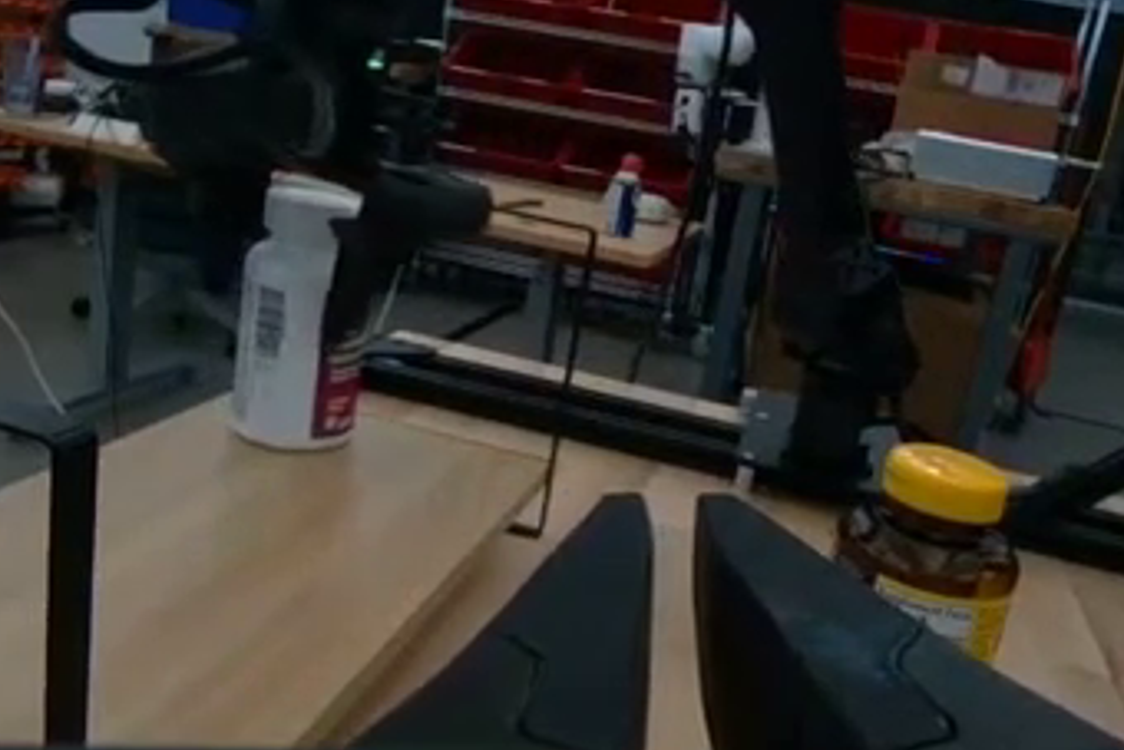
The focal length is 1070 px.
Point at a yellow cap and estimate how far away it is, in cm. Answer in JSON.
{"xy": [947, 484], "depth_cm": 40.9}
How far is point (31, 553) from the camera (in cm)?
41.4
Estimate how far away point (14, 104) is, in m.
2.763
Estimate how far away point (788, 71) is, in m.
0.633
